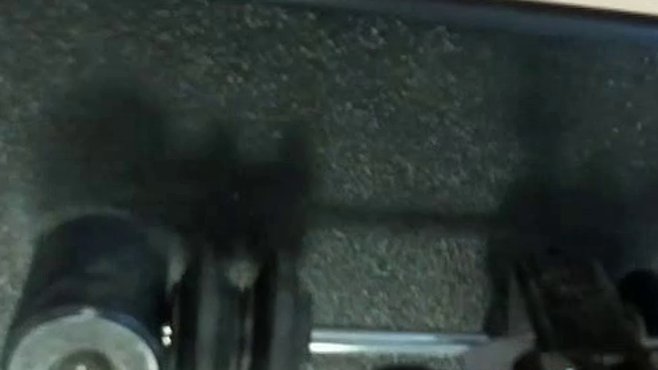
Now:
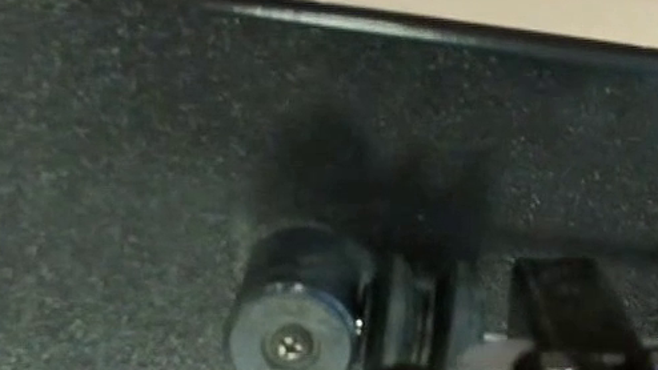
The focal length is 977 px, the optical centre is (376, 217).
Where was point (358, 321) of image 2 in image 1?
[166, 330]
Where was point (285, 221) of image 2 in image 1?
[74, 209]
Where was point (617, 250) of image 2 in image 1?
[457, 219]
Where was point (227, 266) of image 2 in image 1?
[5, 263]
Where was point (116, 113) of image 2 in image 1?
out of view
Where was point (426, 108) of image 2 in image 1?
[234, 74]
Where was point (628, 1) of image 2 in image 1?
out of view
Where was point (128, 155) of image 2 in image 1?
out of view
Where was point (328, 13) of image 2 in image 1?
out of view
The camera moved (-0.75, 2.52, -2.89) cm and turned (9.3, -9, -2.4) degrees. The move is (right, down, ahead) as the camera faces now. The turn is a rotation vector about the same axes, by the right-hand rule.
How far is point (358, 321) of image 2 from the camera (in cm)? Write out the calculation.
In image 1: (166, 330)
Lens distortion: small
Without the rotation = (166, 330) rotated by (-9.3, 9, 2.4) degrees = (311, 485)
Shift in y = 485 - 321 = 164 px
Pixels from centre = 485 - 217 = 268 px
Depth = (focal length · move down - pixels from centre · move ahead) / shift = (977 · 2.52 - 268 · (-2.89)) / 164 = (2462.04 - (-774.52)) / 164 = 3236.56 / 164 = 19.7 cm
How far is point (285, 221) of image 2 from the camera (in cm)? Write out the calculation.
In image 1: (74, 209)
Lens distortion: small
Without the rotation = (74, 209) rotated by (-9.3, 9, 2.4) degrees = (231, 357)
Shift in y = 357 - 221 = 136 px
Pixels from centre = 357 - 217 = 140 px
Depth = (focal length · move down - pixels from centre · move ahead) / shift = (977 · 2.52 - 140 · (-2.89)) / 136 = (2462.04 - (-404.6)) / 136 = 2866.64 / 136 = 21.1 cm
